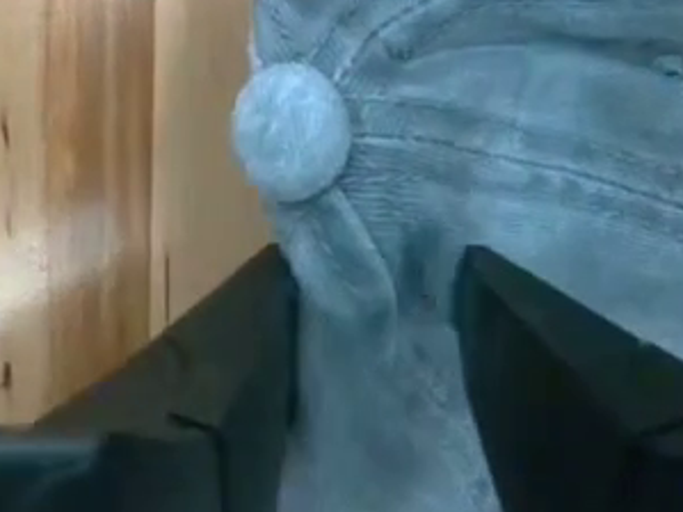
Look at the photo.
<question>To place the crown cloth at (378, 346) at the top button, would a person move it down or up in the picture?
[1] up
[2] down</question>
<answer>1</answer>
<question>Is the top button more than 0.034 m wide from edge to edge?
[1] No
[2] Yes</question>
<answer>1</answer>
